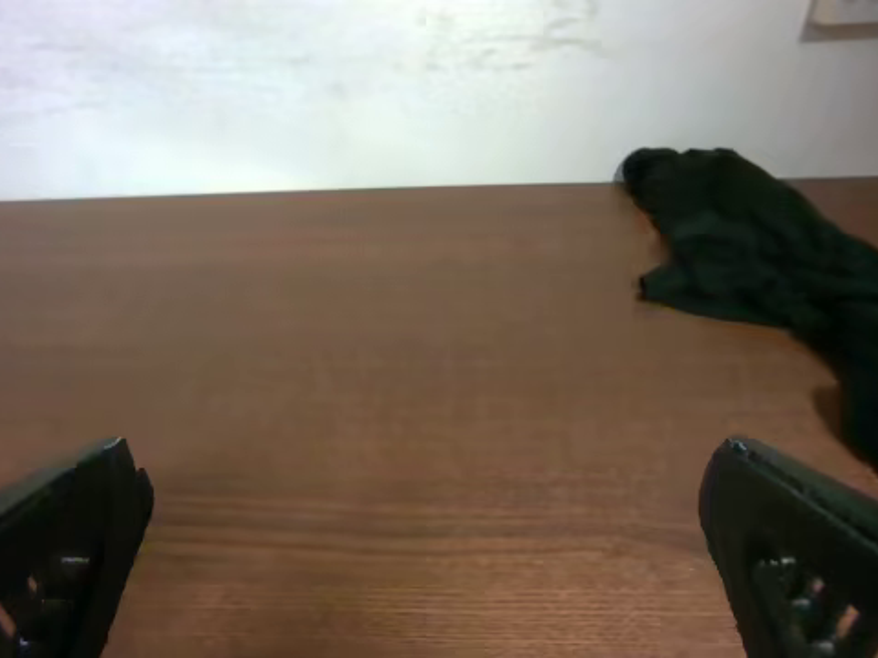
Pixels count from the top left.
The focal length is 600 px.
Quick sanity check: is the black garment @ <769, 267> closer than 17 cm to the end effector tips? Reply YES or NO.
NO.
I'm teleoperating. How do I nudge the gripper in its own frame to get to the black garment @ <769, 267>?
25.0 cm to the right / 6.7 cm down / 33.7 cm forward.
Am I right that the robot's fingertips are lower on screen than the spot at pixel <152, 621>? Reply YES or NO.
NO.
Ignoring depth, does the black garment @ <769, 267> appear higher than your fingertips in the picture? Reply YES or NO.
YES.
